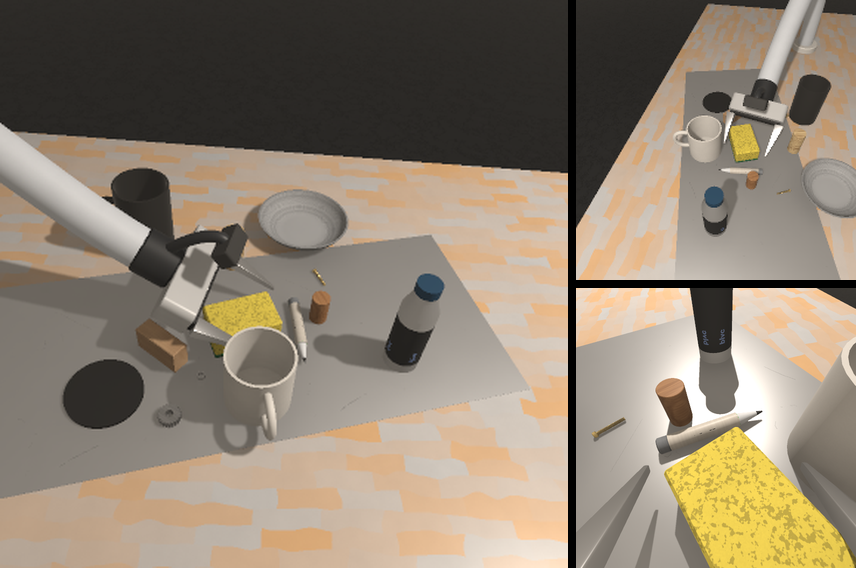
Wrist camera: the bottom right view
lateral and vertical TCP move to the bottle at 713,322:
left by 9 millimeters, up by 94 millimeters
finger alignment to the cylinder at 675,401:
left by 39 millimeters, up by 31 millimeters
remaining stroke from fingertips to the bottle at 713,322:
128 millimeters
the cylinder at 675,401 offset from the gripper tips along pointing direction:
44 millimeters
